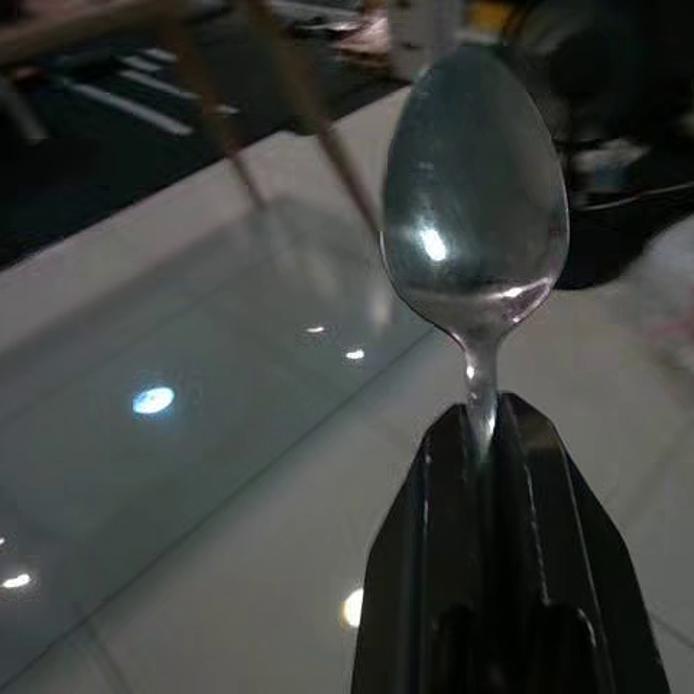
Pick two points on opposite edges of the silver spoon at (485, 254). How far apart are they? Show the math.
Physical size ≈ 3.8 cm
Edge pixels: (383, 254), (564, 254)
Size in pixels = 564 - 383 = 181 px
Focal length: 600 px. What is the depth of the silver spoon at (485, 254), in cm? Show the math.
Distance = focal length * physical size / size in pixels = 600 * 3.8 / 181 = 12.6 cm
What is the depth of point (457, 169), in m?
0.12
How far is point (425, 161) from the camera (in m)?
0.12
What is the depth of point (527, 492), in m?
0.08
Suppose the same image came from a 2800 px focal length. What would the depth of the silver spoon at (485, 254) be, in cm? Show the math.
Distance = focal length * physical size / size in pixels = 2800 * 3.8 / 181 = 58.8 cm
